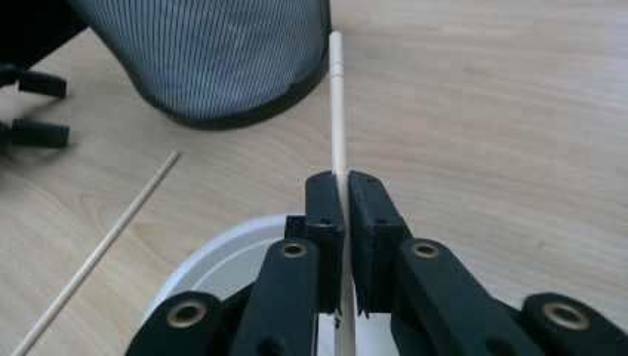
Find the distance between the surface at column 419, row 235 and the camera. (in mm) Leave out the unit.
188

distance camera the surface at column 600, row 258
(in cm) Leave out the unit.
16.3

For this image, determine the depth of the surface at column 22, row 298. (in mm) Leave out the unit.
215

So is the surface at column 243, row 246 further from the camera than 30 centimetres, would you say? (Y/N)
N.

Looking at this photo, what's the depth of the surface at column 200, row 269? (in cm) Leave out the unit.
15.8

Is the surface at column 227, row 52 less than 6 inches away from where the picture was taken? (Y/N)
N.

